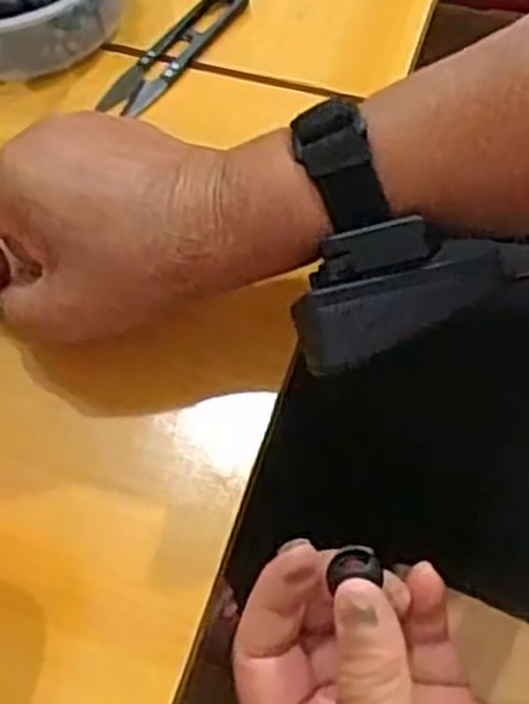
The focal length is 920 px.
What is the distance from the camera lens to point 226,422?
0.35 metres

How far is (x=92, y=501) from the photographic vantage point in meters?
0.35

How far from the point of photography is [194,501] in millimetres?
347

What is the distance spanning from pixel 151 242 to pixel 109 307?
0.03 m

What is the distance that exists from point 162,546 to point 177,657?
0.04 m

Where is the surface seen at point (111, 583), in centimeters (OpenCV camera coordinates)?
(-5.4, 8.1, 33.5)

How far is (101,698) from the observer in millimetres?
319

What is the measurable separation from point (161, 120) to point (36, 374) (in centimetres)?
13.6

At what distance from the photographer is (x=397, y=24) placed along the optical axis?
0.45 meters

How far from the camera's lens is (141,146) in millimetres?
334

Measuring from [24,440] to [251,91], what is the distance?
7.58 inches

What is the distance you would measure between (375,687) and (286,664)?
0.04 m

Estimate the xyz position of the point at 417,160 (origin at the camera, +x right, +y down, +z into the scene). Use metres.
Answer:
(0.050, -0.064, 0.299)

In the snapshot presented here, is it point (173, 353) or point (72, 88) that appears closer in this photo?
point (173, 353)

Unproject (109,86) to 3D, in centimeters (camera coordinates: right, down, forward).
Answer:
(-7.5, -12.9, 43.8)

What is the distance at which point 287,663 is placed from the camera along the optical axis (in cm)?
31.4

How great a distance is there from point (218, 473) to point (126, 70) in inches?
8.15

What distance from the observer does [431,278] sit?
0.30 m

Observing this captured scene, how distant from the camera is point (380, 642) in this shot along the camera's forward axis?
283 mm
